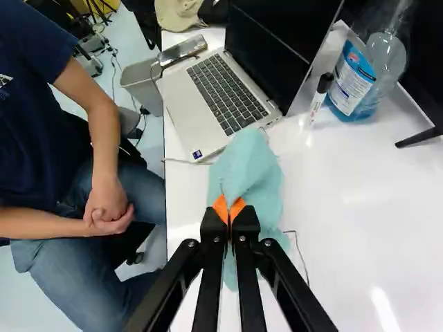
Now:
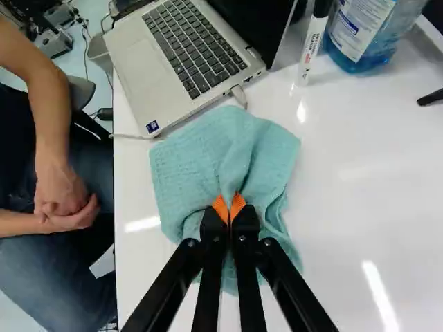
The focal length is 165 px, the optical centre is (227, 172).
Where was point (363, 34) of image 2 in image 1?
[352, 100]
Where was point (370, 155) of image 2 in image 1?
[359, 183]
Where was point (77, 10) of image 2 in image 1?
[107, 40]
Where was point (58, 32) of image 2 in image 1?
[90, 59]
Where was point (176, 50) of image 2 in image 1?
[214, 98]
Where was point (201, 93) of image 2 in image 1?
[234, 132]
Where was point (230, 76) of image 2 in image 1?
[255, 120]
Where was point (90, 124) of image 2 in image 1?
[125, 144]
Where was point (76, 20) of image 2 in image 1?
[106, 49]
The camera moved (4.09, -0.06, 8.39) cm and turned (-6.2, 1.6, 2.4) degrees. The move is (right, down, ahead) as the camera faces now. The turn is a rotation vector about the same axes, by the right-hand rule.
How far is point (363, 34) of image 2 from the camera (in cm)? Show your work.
Match in image 1: (352, 100)
Lens distortion: too large to triangulate
Estimated depth ≈ 19.0 cm
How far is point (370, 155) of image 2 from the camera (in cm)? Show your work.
Match in image 1: (359, 183)
Lens distortion: small
Corrected for the turn = (359, 183) rotated by (6.2, -1.6, -2.4) degrees = (352, 160)
Shift in x = 352 − 370 = -18 px
Pixels from centre = 352 − 227 = 125 px
Depth = (focal length × move right − pixels from centre × move ahead) ÷ shift = (165 × 4.09 − 125 × 8.39) ÷ (-18) = (674.85 − 1048.75) ÷ (-18) = -373.9 ÷ (-18) = 20.8 cm
